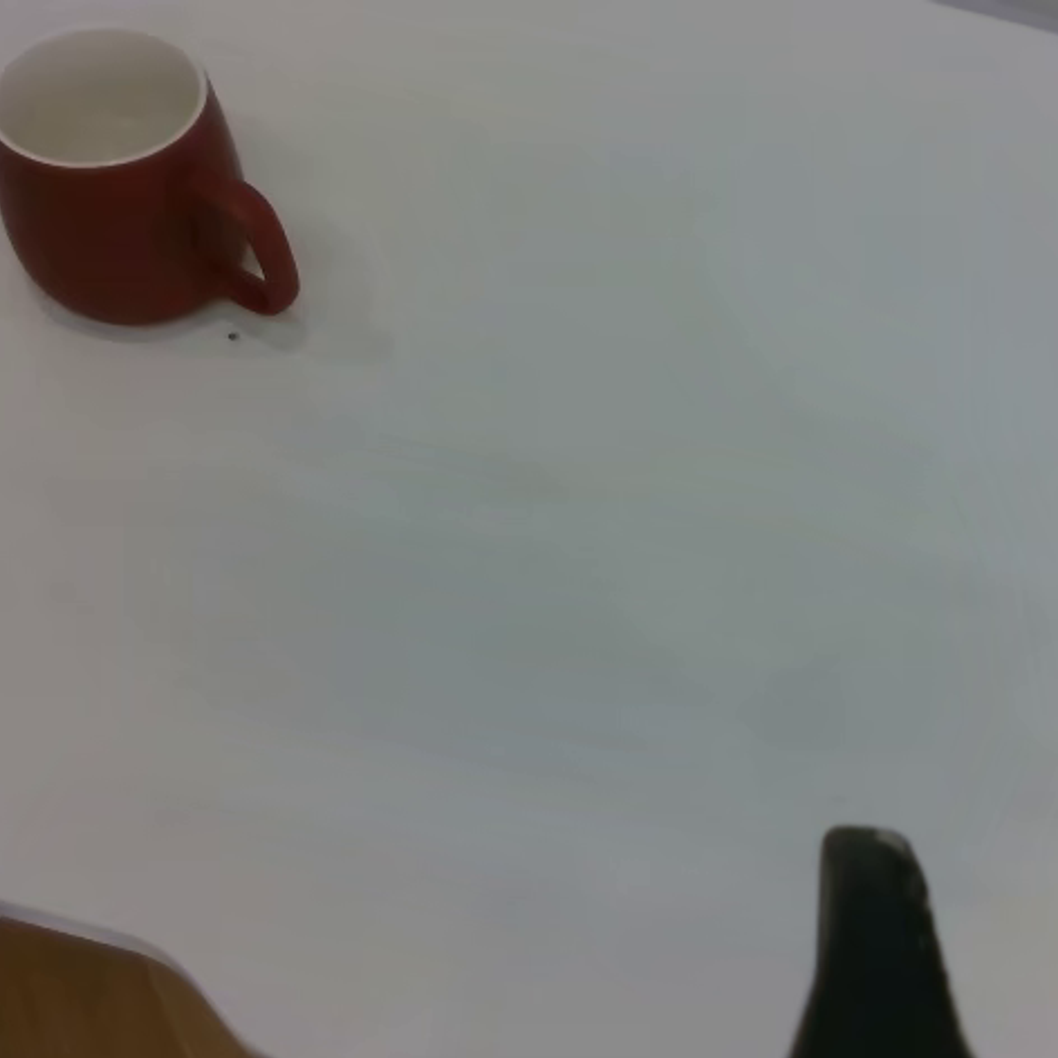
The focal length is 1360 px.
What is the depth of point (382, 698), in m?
0.495
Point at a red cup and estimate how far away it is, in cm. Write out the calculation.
Pixel: (128, 207)
Opposite edges: (14, 249), (230, 141)
Span in the image = sqrt((230 - 14)**2 + (249 - 141)**2) = 241 px
Actual span ~ 9.4 cm
Distance from the camera = focal length * actual span / span in the image = 1360 * 9.4 / 241 = 53.0 cm
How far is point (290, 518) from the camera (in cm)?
52.9
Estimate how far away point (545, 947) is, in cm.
45.5
